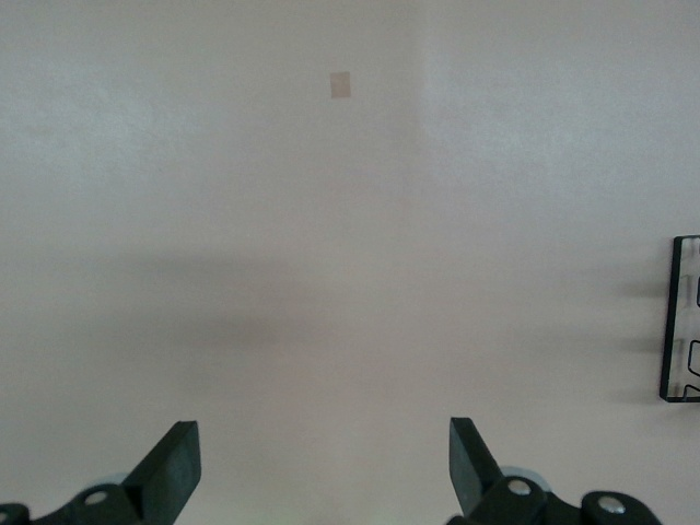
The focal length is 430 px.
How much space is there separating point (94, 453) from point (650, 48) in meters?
0.91

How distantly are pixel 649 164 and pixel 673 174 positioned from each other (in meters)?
0.03

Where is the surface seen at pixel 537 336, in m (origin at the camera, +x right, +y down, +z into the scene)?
(0.247, 0.093, 0.567)

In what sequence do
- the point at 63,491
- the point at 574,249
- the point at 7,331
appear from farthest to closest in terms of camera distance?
the point at 63,491, the point at 7,331, the point at 574,249

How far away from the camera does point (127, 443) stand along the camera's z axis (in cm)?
61.2

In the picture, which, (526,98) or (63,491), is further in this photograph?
(63,491)

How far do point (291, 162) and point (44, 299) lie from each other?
0.39 m

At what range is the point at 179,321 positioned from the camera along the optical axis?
576mm

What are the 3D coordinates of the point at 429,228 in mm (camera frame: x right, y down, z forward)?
(97, -50, 544)

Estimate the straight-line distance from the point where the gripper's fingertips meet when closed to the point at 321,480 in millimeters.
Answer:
516

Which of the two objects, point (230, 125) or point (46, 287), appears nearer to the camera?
point (230, 125)

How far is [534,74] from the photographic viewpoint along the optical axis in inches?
19.95

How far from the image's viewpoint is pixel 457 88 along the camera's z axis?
0.51 metres

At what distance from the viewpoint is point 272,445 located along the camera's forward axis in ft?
1.99

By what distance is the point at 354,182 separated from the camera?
53.6 cm

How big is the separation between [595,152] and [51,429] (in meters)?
0.83

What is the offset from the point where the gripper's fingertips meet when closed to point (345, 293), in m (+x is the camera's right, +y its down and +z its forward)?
(-0.001, -0.027, 0.398)

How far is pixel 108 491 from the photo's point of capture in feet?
0.35

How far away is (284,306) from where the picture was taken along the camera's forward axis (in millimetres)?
568

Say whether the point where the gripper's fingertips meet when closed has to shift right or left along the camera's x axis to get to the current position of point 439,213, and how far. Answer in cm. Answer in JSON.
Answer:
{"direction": "right", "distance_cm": 11.9}

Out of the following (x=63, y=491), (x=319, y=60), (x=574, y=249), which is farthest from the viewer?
(x=63, y=491)

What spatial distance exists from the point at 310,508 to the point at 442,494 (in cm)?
19.6

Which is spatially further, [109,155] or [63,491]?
[63,491]

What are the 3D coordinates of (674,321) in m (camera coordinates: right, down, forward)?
(0.426, 0.071, 0.558)

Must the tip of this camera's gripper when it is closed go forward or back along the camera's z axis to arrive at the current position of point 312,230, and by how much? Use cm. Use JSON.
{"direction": "forward", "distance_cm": 38.4}

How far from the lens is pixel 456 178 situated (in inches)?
20.94

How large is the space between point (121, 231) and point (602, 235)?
62.4 cm
